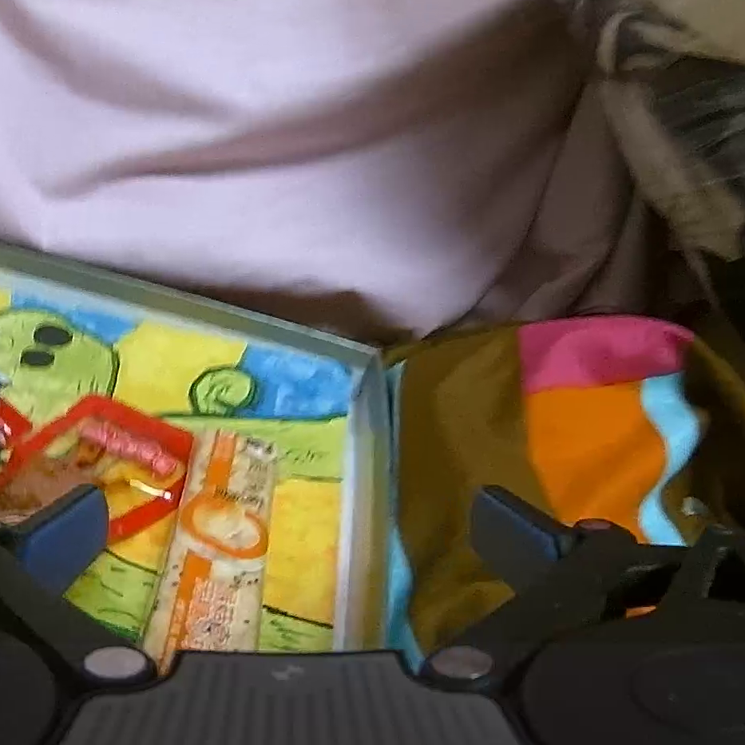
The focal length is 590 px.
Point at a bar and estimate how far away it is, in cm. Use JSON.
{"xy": [222, 529], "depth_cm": 20.6}
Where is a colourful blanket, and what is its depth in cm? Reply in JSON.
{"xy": [589, 417], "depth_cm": 23.8}
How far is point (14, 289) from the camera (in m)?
0.354
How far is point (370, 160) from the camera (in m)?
0.404
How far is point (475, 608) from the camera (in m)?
0.194
